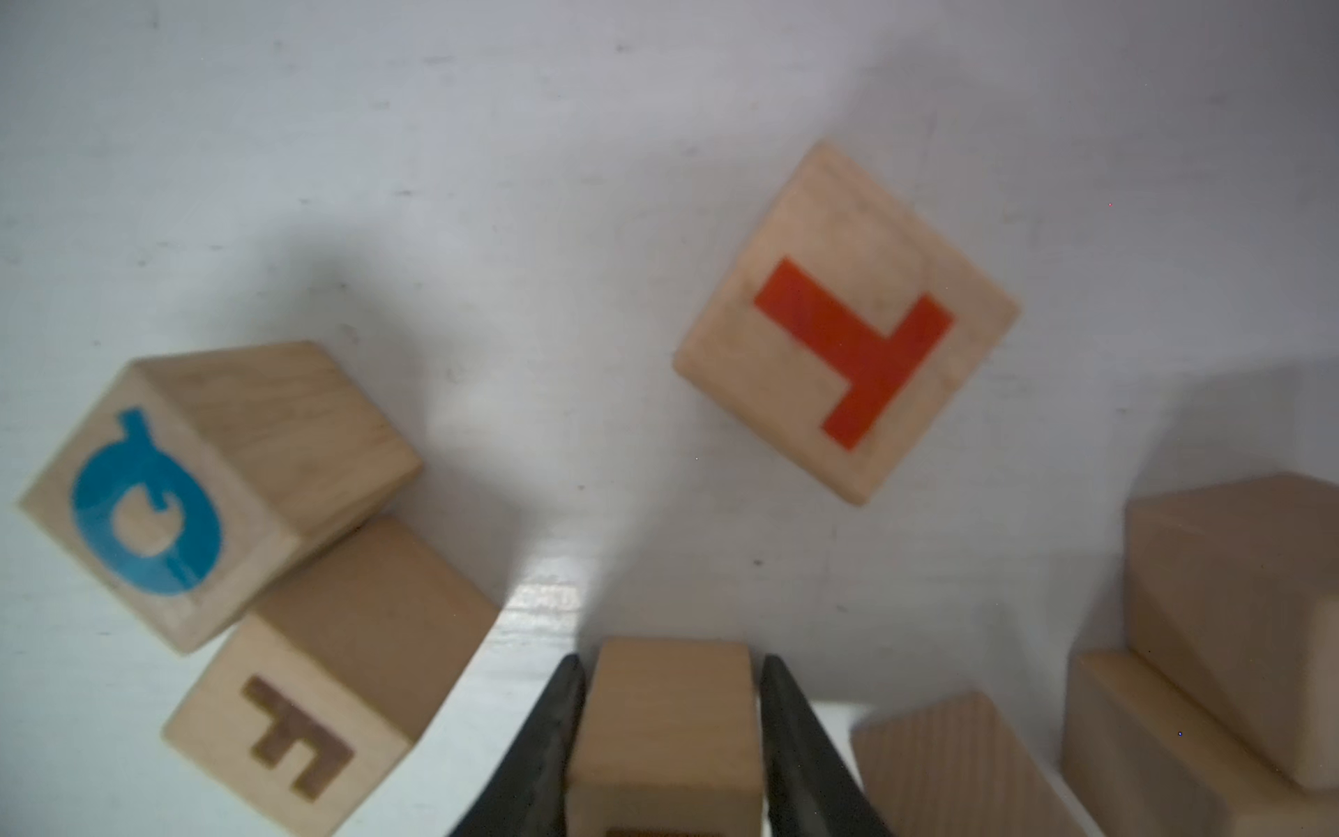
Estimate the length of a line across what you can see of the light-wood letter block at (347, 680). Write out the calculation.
Actual size ≈ 2.9 cm
Endpoints: (254, 609), (420, 736)
Apparent size = √((420 − 254)² + (736 − 609)²) = 209 px
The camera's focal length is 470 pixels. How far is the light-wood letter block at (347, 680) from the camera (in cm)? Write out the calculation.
Distance from the camera = focal length × actual size / apparent size = 470 × 2.9 / 209 = 6.5 cm
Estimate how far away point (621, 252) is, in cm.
8.1
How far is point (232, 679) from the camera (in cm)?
6.8
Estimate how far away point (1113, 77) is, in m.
0.072
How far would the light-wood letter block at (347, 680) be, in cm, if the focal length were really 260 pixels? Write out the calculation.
Distance from the camera = focal length × actual size / apparent size = 260 × 2.9 / 209 = 3.6 cm
